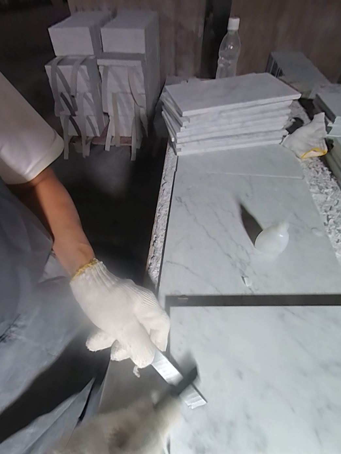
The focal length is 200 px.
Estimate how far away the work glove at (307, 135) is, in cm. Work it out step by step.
Endpoints: (317, 113), (317, 156)
Actual span ≈ 11.6 cm
Span in the image = 156 - 113 = 43 px
Distance from the camera = focal length · actual span / span in the image = 200 · 11.6 / 43 = 54.0 cm
